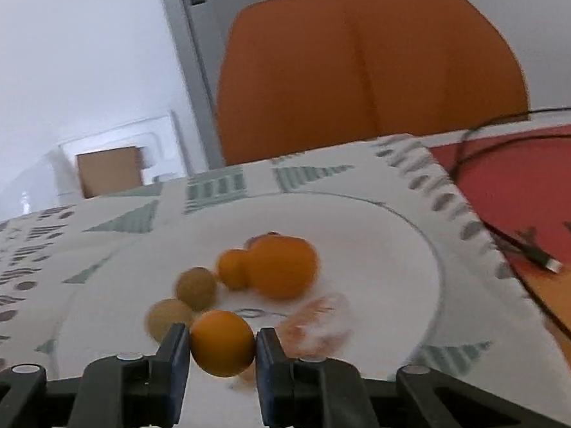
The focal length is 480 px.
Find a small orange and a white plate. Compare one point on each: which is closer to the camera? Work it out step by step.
Small orange: pixel (220, 342), depth ≈ 12.8 cm
White plate: pixel (393, 260), depth ≈ 25.1 cm
Comparison: 12.8 < 25.1
Closer to the camera: small orange
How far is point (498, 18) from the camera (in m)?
1.020
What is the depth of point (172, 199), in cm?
47.0
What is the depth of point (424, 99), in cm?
68.6
